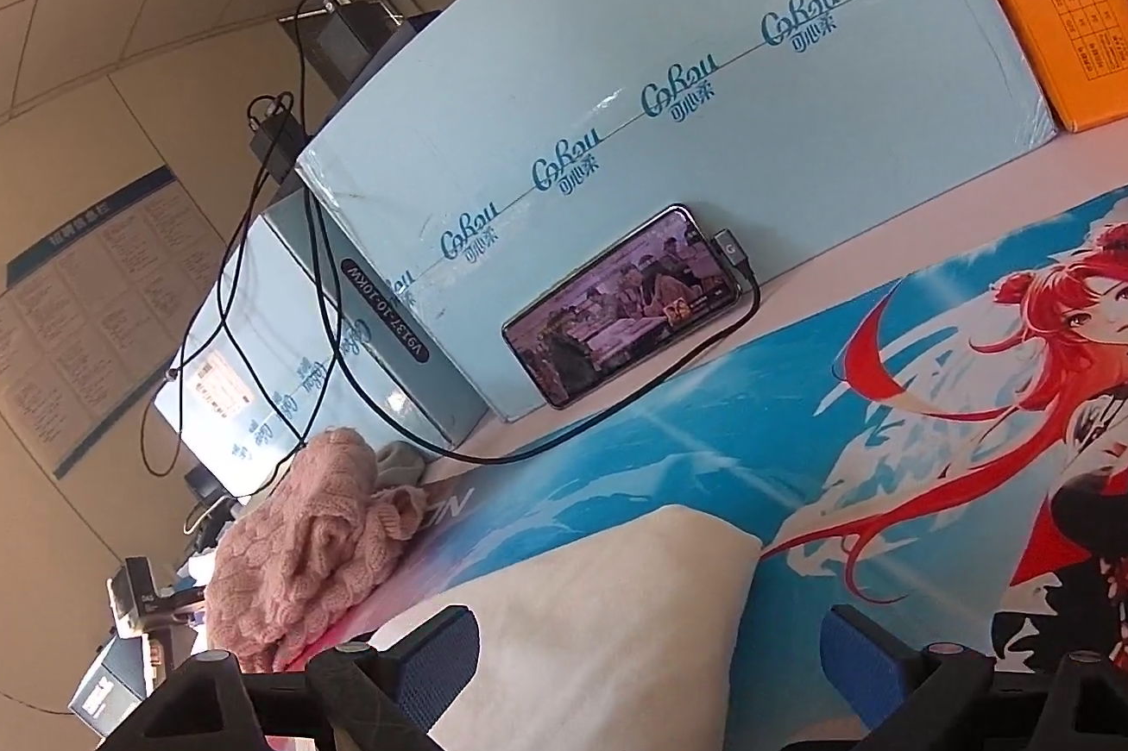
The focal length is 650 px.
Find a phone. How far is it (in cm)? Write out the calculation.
Location: (659, 282)
Edge pixels: (589, 262), (651, 354)
Size in the image = sqrt((651 - 589)^2 + (354 - 262)^2) = 111 px
Real size: about 7.4 cm
Distance = focal length * real size / size in the image = 650 * 7.4 / 111 = 43.3 cm
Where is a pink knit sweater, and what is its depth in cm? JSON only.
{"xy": [324, 539], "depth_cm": 37.1}
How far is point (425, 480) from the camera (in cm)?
54.5
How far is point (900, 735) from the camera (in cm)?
6.6
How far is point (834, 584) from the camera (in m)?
0.183
